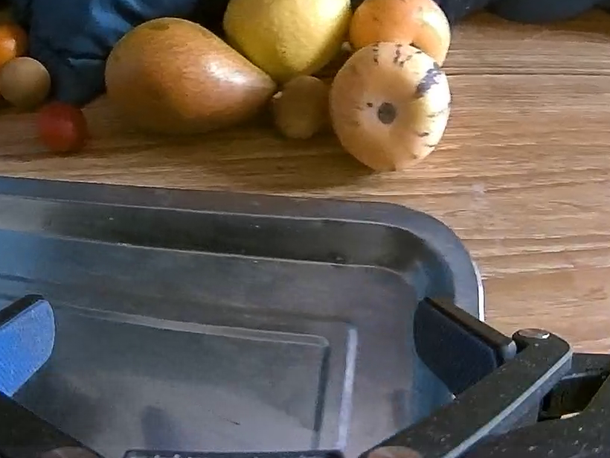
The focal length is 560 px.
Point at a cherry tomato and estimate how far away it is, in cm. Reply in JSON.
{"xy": [62, 127], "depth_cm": 25.5}
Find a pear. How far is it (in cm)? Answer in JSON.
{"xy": [187, 75], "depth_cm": 22.4}
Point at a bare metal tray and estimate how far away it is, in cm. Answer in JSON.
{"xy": [153, 209], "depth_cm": 22.0}
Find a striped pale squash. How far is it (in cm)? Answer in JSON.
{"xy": [391, 105], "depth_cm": 20.5}
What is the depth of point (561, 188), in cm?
21.1
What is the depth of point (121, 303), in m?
0.211
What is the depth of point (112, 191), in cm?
22.8
